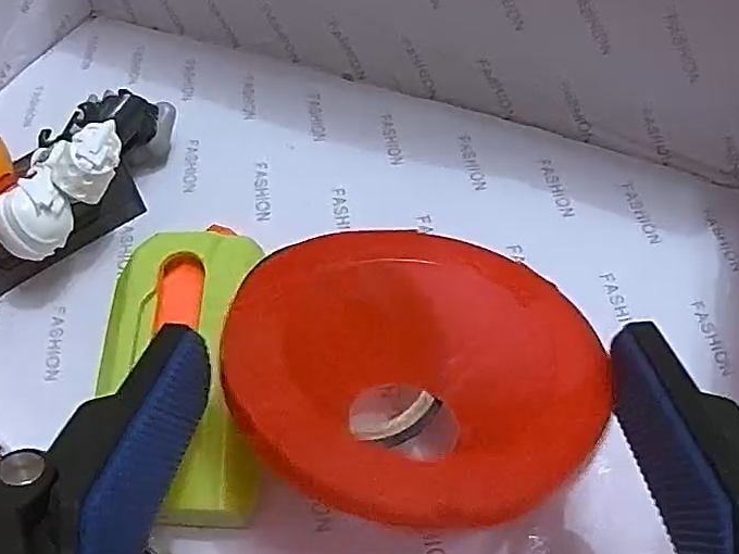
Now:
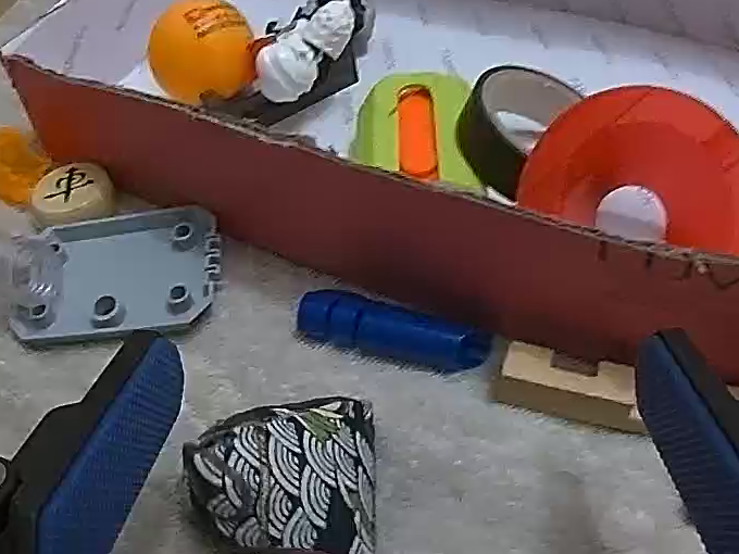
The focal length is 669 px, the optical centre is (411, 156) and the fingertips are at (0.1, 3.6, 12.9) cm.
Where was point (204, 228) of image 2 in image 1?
out of view
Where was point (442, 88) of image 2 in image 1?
[220, 258]
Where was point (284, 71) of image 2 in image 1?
[19, 229]
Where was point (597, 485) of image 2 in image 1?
out of view
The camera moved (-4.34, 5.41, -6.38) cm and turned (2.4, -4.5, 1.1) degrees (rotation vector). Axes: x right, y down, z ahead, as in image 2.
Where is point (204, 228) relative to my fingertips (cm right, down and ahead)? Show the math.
Match in image 1: out of view, so can't triangulate
Depth by eye ≈ 19.8 cm
Right of the camera ≈ -6.4 cm
Down from the camera ≈ 2.2 cm
From the fingertips = (right, down, depth) - fingertips = (-6.4, 2.2, 19.8) - (0.1, 3.6, 12.9) = (-6.5, -1.4, 6.9) cm
Between the fingers? no
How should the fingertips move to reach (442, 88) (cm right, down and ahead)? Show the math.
Match in image 1: (220, 258)
Lens distortion: small
Corrected for the turn = (220, 258) rotated by (-2.4, 4.5, -1.1) degrees = (277, 288)
Disparity in y = 288 - 88 = 200 px
Pixels from centre = 288 - 156 = 132 px
Depth = (focal length * move down - pixels from centre * move ahead) / disparity = (669 * 5.41 - 132 * (-6.38)) / 200 = (3619.29 - (-842.16)) / 200 = 4461.45 / 200 = 22.3 cm
Right of the camera = (x - centre x) * depth / focal length = (442 - 411) * 22.3 / 669 = 1.0 cm
Down from the camera = (y - centre y) * depth / focal length = (88 - 156) * 22.3 / 669 = -2.3 cm
From the fingertips = (right, down, depth) - fingertips = (1.0, -2.3, 22.3) - (0.1, 3.6, 12.9) = (0.9, -5.9, 9.4) cm
Between the fingers? no
